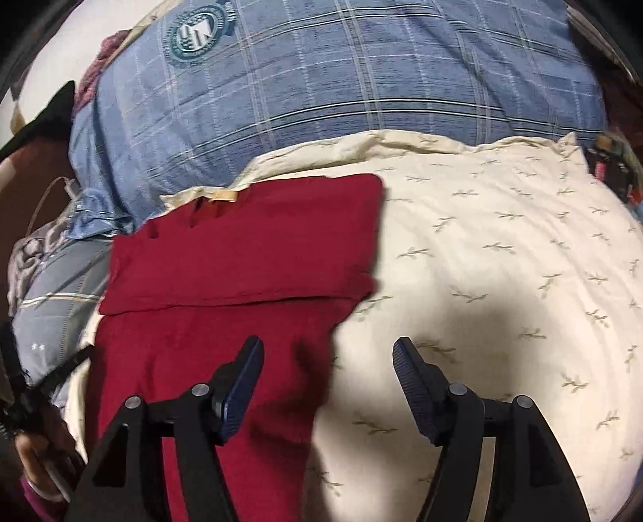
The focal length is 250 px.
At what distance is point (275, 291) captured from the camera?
0.569 feet

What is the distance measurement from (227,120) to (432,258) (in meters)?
0.352

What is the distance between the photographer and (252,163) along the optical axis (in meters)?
0.358

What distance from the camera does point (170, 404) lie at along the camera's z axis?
0.213 feet

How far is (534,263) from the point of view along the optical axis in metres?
0.136

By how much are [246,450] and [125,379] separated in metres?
0.156

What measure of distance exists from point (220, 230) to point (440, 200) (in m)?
0.223

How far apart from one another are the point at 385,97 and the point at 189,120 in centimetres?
31.4

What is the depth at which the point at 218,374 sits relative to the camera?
0.266ft

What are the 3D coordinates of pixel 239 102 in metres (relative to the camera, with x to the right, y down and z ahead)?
(-0.125, -0.243, 0.310)

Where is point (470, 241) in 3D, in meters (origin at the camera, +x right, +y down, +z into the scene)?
(0.116, -0.016, 0.170)

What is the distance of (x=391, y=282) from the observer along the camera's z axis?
0.528 feet

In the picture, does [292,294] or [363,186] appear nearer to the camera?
[292,294]

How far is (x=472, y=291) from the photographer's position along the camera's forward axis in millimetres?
138

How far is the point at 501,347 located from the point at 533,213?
0.155 meters

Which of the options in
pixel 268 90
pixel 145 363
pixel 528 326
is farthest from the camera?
pixel 268 90

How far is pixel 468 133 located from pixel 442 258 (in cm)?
23.3

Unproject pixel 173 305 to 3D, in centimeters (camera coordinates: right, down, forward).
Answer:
(-14.2, 4.1, 20.7)

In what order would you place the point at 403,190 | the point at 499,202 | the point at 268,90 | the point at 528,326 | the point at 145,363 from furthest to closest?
the point at 268,90
the point at 403,190
the point at 499,202
the point at 145,363
the point at 528,326

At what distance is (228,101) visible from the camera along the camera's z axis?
1.017 feet

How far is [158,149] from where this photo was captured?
0.363 m

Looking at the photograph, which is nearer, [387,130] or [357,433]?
[357,433]

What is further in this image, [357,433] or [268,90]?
[268,90]
